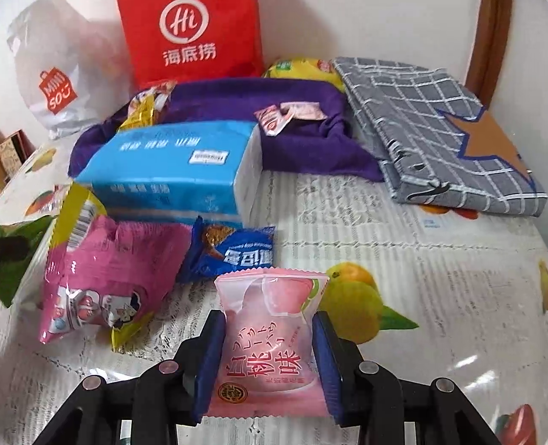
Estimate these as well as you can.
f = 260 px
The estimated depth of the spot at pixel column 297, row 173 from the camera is 0.255 m.
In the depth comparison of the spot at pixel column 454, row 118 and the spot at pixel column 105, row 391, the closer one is the spot at pixel column 105, row 391.
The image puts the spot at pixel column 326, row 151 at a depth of 0.236 m.
